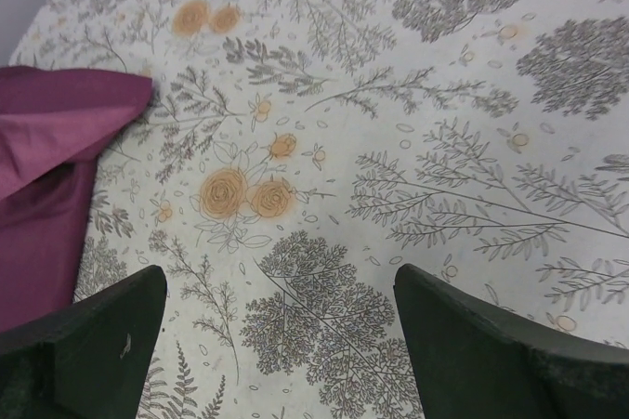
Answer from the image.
What lateral correction lines the TCP up with the cloth seen at <7, 182> (centimetres)? Answer: Lining my fingers up with the cloth seen at <7, 182> takes a sideways move of 23.1 centimeters left.
With 40 centimeters more along my pointing direction, would I still be short of the cloth seen at <7, 182>? Answer yes or no. Answer: no
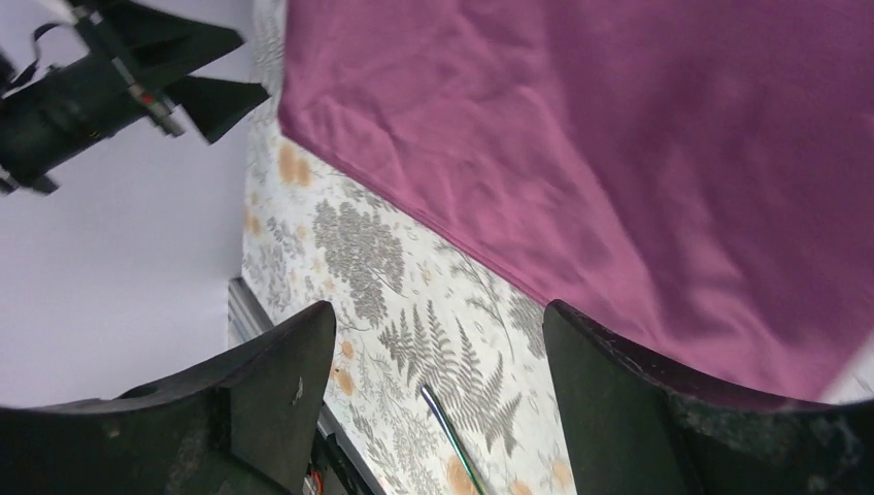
What lateral correction lines the TCP up with the thin cloth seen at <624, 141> (centimetres)? Answer: Lining my fingers up with the thin cloth takes a sideways move of 8.6 centimeters right.
With 4 centimeters more along my pointing direction, would I still be short of the thin cloth? Answer yes or no. Answer: yes
